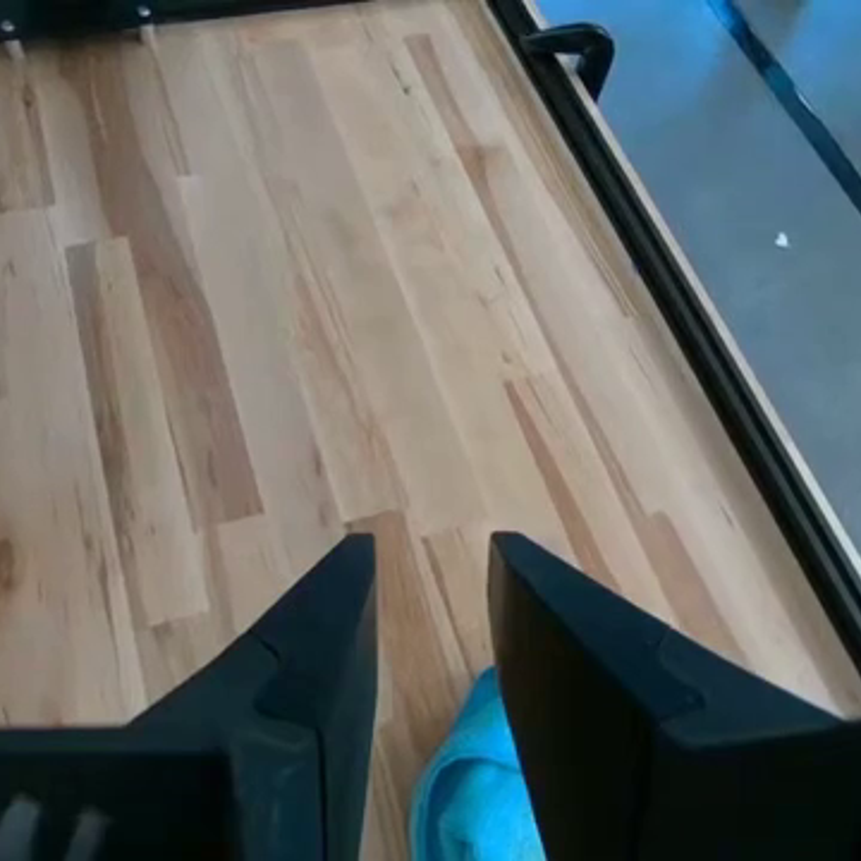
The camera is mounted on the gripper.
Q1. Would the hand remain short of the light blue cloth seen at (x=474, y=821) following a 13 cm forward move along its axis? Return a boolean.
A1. True

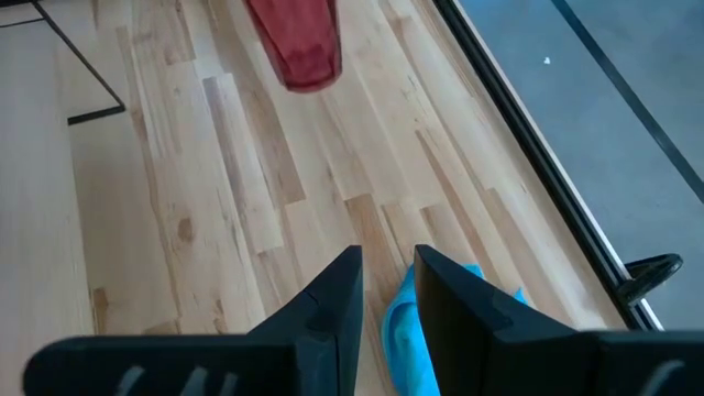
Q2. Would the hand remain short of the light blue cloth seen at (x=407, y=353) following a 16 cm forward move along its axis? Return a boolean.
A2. True

